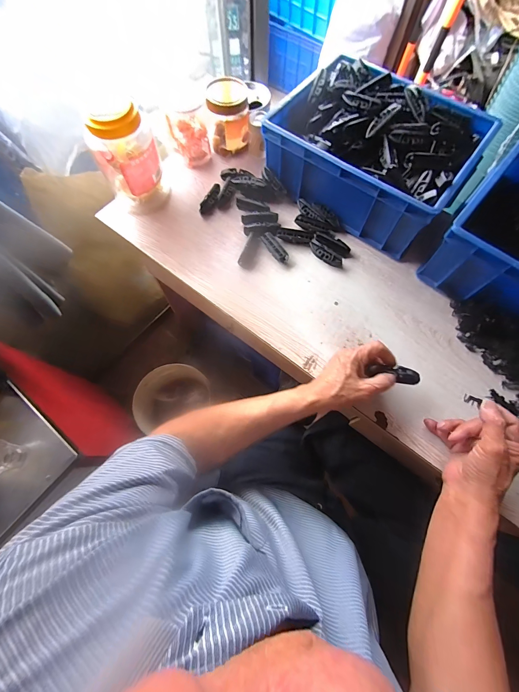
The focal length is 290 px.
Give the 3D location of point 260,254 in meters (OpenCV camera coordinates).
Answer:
(0.001, -0.174, 0.551)

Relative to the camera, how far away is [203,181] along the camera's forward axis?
63.2 cm

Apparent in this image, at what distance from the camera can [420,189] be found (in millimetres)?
480

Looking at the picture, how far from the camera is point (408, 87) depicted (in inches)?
20.17

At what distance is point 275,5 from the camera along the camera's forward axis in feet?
5.58

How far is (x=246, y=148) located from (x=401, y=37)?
4.972 ft

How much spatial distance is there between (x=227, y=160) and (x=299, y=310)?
1.334ft

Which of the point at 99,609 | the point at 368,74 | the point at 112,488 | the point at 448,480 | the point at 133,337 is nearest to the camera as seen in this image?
the point at 99,609

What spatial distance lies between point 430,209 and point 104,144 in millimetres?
540

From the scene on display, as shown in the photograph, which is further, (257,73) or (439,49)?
(439,49)

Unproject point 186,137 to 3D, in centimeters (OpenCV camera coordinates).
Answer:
(-14.6, -41.6, 57.7)

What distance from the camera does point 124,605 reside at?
0.19m

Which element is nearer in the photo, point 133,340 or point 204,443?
point 204,443

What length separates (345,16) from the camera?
54.79 inches

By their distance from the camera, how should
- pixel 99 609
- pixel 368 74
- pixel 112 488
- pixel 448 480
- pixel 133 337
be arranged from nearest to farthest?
pixel 99 609
pixel 112 488
pixel 448 480
pixel 368 74
pixel 133 337

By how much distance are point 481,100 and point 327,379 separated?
1710 mm

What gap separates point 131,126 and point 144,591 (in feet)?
1.98

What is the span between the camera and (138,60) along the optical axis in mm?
1054

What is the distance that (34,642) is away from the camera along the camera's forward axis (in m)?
0.17

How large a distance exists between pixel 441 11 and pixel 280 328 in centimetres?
181.6

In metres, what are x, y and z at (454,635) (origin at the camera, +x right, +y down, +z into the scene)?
(0.208, 0.308, 0.308)

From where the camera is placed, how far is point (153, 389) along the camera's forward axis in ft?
3.44

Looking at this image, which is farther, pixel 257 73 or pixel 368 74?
pixel 257 73
